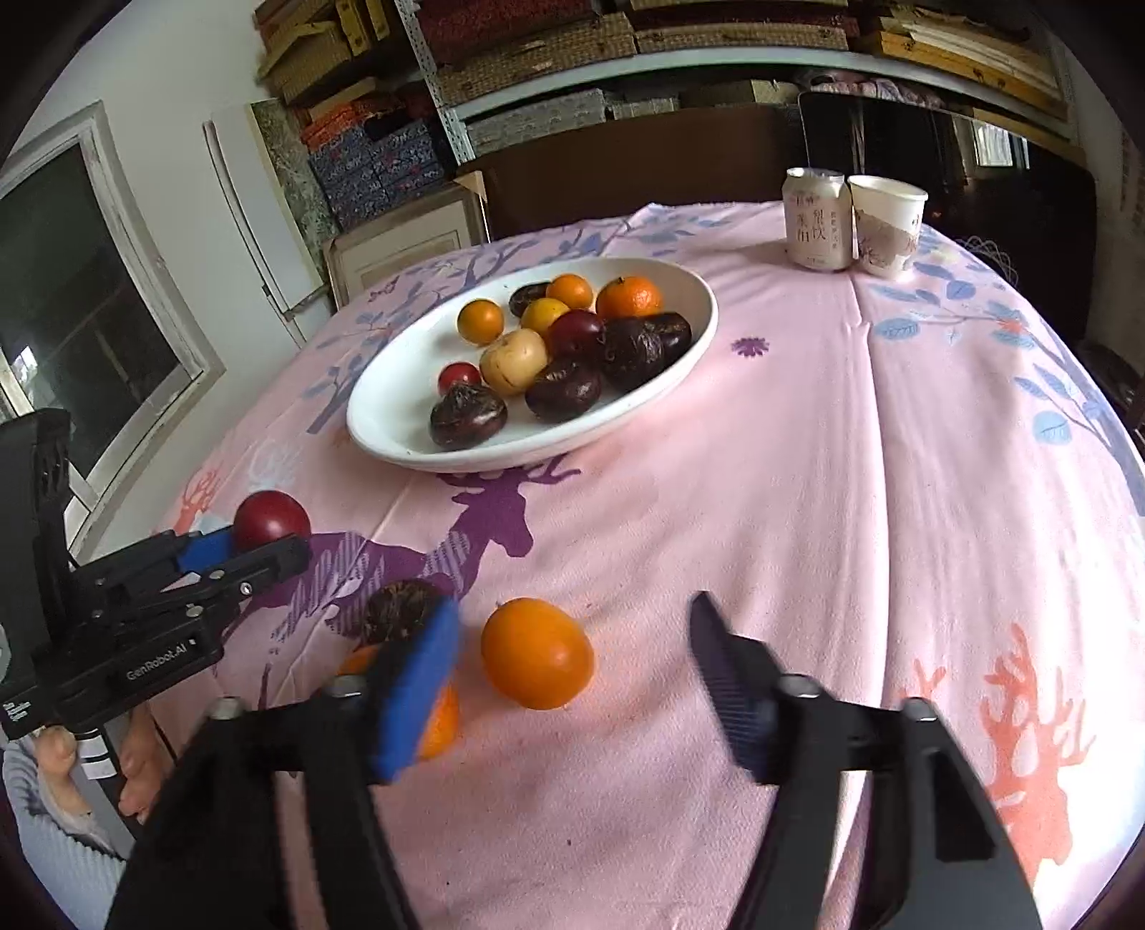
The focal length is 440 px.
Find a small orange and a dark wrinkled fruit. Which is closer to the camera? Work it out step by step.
Small orange: at (538, 657), depth ~ 12.8 cm
Dark wrinkled fruit: at (566, 388), depth ~ 22.5 cm
Depths: 12.8 < 22.5
Closer to the camera: small orange
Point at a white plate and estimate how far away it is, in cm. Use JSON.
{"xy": [395, 392], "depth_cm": 30.8}
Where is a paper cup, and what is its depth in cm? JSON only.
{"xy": [888, 208], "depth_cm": 23.0}
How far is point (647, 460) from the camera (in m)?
0.215
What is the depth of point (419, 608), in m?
0.165
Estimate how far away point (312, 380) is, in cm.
42.5
